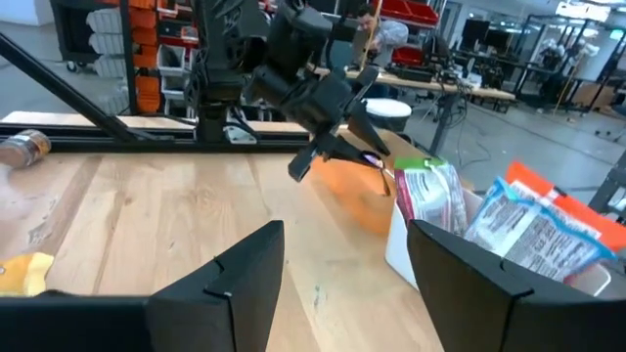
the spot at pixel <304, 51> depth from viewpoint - 1.2 feet
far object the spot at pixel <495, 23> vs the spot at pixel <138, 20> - the spot at pixel <495, 23>
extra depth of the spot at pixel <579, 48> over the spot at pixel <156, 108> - 8.0 feet
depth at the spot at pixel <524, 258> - 1.0 feet
